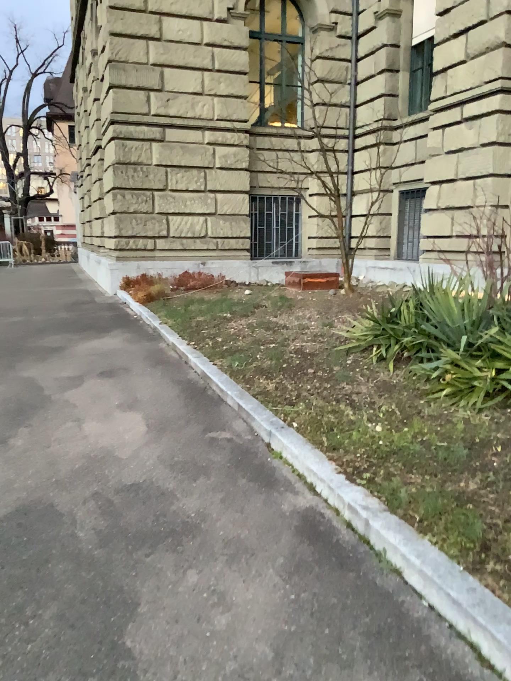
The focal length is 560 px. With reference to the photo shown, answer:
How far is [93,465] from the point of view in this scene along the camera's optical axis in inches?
138

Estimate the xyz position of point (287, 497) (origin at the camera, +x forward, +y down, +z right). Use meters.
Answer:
(3.10, 0.91, 0.18)

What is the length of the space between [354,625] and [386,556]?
40 centimetres

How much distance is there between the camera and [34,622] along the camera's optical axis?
2121mm

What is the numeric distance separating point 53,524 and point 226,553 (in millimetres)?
912

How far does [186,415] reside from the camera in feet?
14.5

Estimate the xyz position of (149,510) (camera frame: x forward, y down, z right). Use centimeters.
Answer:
(294, 93, -55)

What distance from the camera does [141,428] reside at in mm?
4141

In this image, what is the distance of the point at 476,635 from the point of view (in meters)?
1.94

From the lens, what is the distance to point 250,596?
2275mm

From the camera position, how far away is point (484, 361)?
14.3 ft

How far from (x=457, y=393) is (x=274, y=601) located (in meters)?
2.67

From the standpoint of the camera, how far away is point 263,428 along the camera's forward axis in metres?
3.90

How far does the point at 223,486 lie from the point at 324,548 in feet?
2.61

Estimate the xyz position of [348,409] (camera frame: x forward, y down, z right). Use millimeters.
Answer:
(4219, 575, 706)

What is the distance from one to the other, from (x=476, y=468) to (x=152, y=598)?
186cm

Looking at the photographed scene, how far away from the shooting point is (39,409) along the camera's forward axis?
14.9 ft

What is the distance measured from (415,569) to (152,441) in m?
2.12
